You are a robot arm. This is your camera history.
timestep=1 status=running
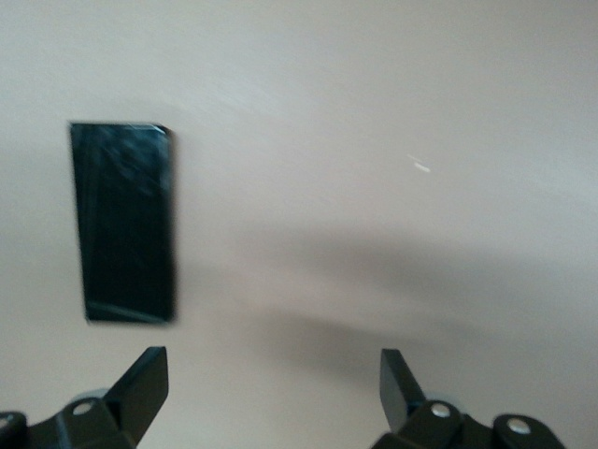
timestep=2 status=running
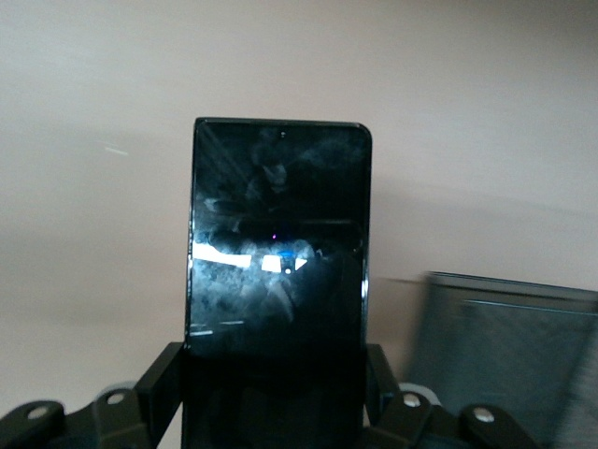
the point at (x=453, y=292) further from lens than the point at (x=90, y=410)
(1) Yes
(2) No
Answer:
(1)
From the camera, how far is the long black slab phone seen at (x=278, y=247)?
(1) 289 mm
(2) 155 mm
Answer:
(2)
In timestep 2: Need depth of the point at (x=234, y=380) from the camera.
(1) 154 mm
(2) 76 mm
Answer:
(1)
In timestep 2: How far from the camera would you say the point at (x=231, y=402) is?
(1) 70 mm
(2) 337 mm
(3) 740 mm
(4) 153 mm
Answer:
(4)
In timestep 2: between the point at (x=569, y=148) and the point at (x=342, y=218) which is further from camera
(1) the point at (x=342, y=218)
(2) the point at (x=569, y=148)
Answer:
(2)
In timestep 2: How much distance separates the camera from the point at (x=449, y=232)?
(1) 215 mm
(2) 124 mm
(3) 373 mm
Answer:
(3)
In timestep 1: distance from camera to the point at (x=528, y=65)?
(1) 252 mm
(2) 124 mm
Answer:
(1)
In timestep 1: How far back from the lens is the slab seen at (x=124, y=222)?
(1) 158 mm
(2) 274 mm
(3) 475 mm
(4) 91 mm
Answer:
(2)
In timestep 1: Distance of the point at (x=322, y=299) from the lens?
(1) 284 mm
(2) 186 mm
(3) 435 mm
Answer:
(1)
